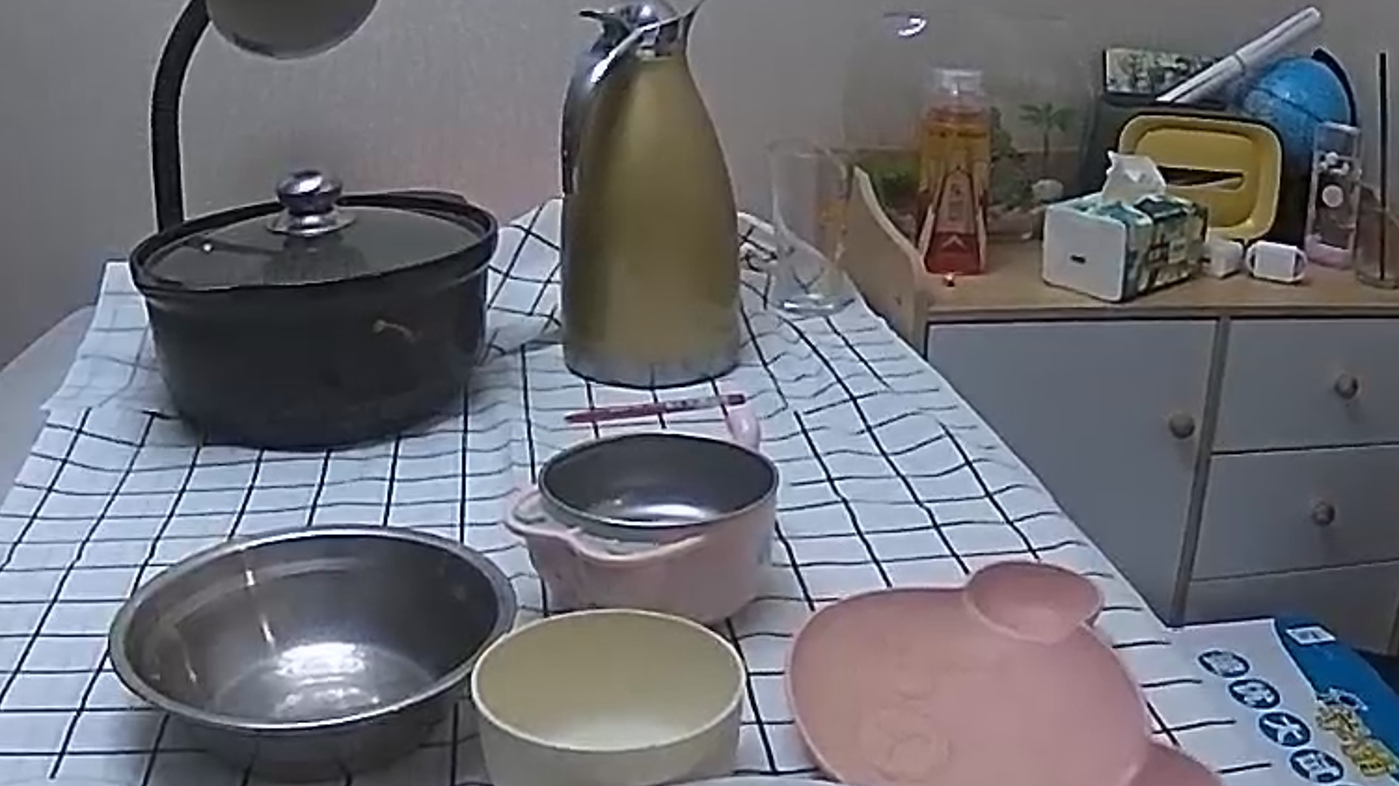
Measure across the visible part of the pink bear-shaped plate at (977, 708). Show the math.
Actual span ≈ 15.5 cm
Edges: (793, 714), (1143, 697)
Apparent span = √((1143 - 793)² + (714 - 697)²) = 350 px
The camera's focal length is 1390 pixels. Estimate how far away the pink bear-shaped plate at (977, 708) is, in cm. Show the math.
Depth = focal length · actual span / apparent span = 1390 · 15.5 / 350 = 61.6 cm
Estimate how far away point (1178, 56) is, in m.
1.376
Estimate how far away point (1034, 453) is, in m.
1.181
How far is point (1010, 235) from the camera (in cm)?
127.9
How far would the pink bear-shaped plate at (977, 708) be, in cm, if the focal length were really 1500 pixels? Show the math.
Depth = focal length · actual span / apparent span = 1500 · 15.5 / 350 = 66.4 cm
